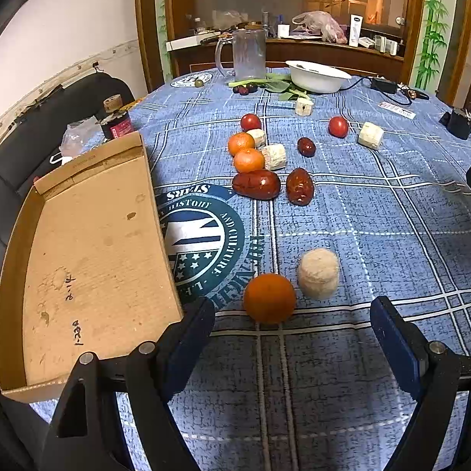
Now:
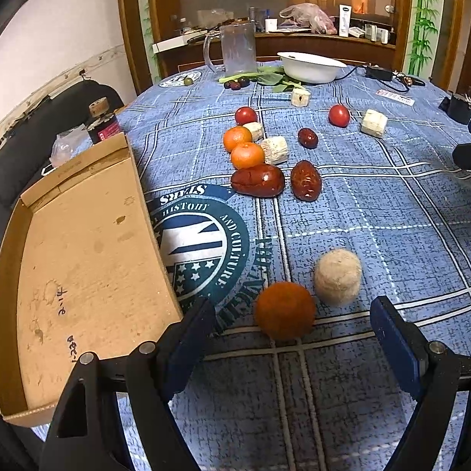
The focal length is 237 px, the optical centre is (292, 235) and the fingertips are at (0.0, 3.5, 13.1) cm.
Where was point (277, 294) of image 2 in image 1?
[264, 285]
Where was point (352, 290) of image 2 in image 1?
[329, 285]
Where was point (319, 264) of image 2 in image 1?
[302, 260]
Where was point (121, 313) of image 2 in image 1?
[126, 304]
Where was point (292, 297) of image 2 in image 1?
[277, 288]
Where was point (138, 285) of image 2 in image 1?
[143, 279]
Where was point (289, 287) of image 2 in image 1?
[275, 279]
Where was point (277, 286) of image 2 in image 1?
[265, 277]
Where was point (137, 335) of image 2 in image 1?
[139, 325]
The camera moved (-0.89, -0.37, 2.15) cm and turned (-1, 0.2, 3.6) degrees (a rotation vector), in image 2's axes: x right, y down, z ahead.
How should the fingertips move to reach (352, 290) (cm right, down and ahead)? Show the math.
Match in image 1: (329, 285)
Lens distortion: small
Corrected for the turn = (329, 285) rotated by (1, -0.2, -3.6) degrees = (331, 278)
Shift in x = 331 − 352 = -21 px
Pixels from centre = 331 − 292 = 39 px
Depth = (focal length × move right − pixels from centre × move ahead) ÷ shift = (237 × (-0.89) − 39 × 2.15) ÷ (-21) = (-210.93 − 83.85) ÷ (-21) = -294.78 ÷ (-21) = 14.0 cm
Right of the camera ≈ 3.7 cm
Down from the camera ≈ 3.4 cm
Offset = (right, down, depth) − fingertips = (3.7, 3.4, 14.0) − (0.0, 3.5, 13.1) = (3.7, -0.1, 0.9) cm
Between the fingers? maybe
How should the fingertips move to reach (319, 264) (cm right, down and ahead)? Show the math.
Match in image 1: (302, 260)
Lens distortion: too large to triangulate
Estimated depth ≈ 13.6 cm
Right of the camera = (x − centre x) × depth ÷ focal length = (319 − 292) × 13.6 ÷ 237 = 1.5 cm
Down from the camera = (y − centre y) × depth ÷ focal length = (264 − 235) × 13.6 ÷ 237 = 1.7 cm
Offset = (right, down, depth) − fingertips = (1.5, 1.7, 13.6) − (0.0, 3.5, 13.1) = (1.5, -1.8, 0.5) cm
Between the fingers? maybe
